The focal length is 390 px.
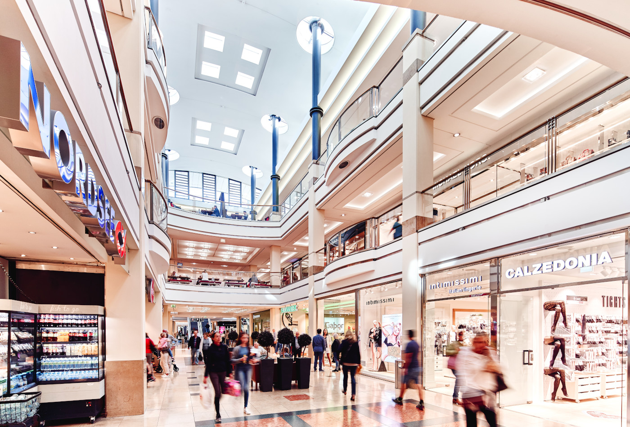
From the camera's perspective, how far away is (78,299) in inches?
324

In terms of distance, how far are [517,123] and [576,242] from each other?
215 inches

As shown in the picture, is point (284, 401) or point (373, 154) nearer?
point (284, 401)

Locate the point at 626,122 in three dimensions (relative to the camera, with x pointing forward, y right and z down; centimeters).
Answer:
(571, 451, -132)

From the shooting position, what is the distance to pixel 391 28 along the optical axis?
15156 millimetres

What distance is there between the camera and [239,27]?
19.0 metres

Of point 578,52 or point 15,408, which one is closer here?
point 578,52

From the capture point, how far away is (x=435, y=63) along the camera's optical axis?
9688 millimetres

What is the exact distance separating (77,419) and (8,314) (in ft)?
7.59

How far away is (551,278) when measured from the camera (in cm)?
682

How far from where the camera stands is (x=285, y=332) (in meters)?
11.6

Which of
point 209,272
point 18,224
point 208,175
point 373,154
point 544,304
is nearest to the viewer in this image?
point 18,224

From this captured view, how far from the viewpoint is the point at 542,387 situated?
754 centimetres

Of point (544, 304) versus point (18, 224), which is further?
point (544, 304)

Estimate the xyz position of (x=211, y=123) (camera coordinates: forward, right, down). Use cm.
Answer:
(2748, -719, -625)

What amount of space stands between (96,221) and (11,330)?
3.05 meters

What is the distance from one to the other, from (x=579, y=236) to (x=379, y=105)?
787 cm

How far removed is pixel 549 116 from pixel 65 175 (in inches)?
429

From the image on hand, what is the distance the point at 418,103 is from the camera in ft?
33.8

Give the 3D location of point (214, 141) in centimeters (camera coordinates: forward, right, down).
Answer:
(3030, -772, -551)

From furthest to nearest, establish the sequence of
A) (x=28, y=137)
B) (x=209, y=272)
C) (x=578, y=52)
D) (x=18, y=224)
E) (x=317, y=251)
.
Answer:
(x=209, y=272)
(x=317, y=251)
(x=18, y=224)
(x=578, y=52)
(x=28, y=137)

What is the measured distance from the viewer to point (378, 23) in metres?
16.0

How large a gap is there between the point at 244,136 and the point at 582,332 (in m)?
25.5
